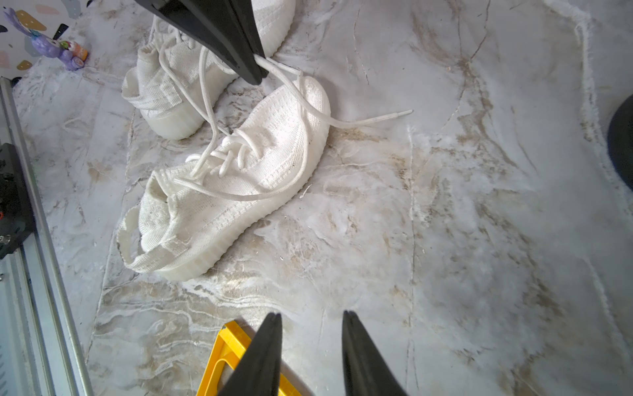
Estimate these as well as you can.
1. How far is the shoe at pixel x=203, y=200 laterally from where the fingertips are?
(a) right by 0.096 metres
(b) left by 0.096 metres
(b)
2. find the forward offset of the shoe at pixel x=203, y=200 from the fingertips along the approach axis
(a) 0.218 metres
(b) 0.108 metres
(b)
